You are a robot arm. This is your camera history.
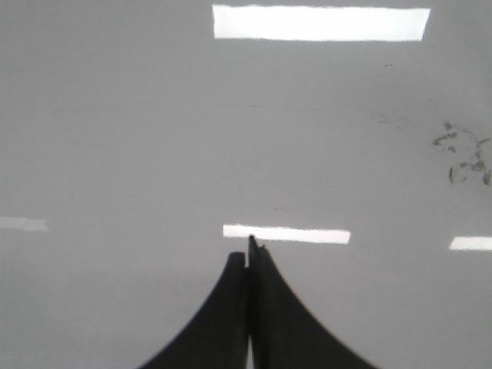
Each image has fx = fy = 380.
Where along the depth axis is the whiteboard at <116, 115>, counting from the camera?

About 36.4 cm.

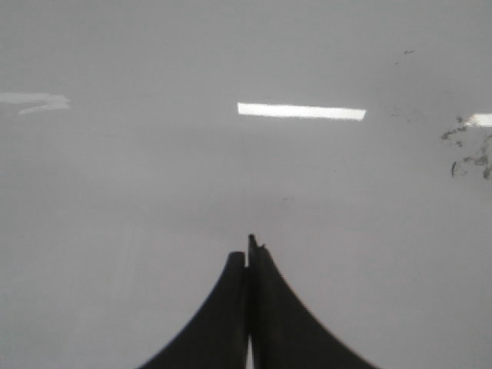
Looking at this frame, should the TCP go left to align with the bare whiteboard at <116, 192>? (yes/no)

Yes.

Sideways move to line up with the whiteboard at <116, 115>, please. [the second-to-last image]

Left by 12.7 cm.

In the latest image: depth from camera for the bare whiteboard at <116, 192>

About 38.7 cm.

